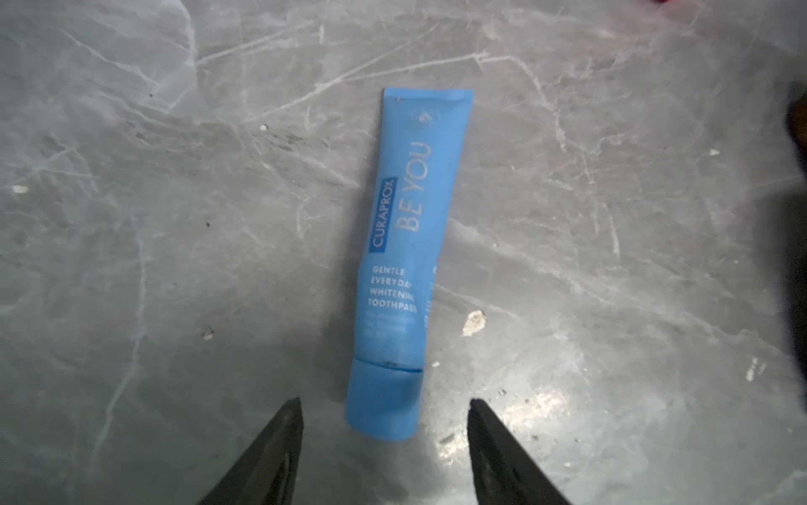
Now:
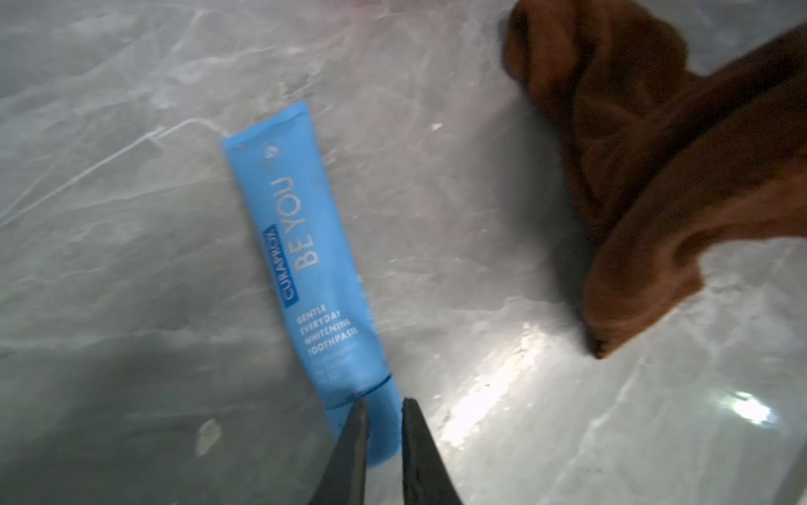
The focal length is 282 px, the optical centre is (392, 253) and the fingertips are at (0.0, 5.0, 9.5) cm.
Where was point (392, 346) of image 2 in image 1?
[635, 322]
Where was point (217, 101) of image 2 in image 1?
[534, 50]
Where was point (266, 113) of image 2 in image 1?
[572, 78]
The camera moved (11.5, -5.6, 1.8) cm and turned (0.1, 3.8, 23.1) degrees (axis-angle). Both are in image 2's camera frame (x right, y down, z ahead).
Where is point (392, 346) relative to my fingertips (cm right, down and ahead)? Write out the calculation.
In image 1: (635, 322)
Lens distortion: small
Without the rotation = (635, 322) rotated by (-0.1, -3.8, -23.1) degrees = (612, 227)
Shift in x = 612 - 392 = 220 px
Pixels from centre = 612 - 392 = 220 px
Depth = (focal length * move right - pixels from centre * move ahead) / shift = (282 * 11.5 - 220 * 1.8) / 220 = (3243 - 396) / 220 = 2847 / 220 = 12.9 cm
Right of the camera ≈ 0.0 cm
Down from the camera ≈ 4.0 cm
Offset = (right, down, depth) - fingertips = (0.0, 4.0, 12.9) - (0.0, 5.0, 9.5) = (0.0, -1.0, 3.4) cm
Would the fingertips close on that exact spot? no
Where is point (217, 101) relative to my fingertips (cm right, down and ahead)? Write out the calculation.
In image 1: (534, 50)
Lens distortion: small
Without the rotation = (534, 50) rotated by (-0.1, -3.8, -23.1) degrees = (424, 20)
Shift in x = 424 - 217 = 207 px
Pixels from centre = 424 - 392 = 32 px
Depth = (focal length * move right - pixels from centre * move ahead) / shift = (282 * 11.5 - 32 * 1.8) / 207 = (3243 - 57.6) / 207 = 3185.4 / 207 = 15.4 cm
Right of the camera ≈ -9.6 cm
Down from the camera ≈ -7.8 cm
Offset = (right, down, depth) - fingertips = (-9.6, -7.8, 15.4) - (0.0, 5.0, 9.5) = (-9.6, -12.8, 5.9) cm
Would the fingertips close on that exact spot? no
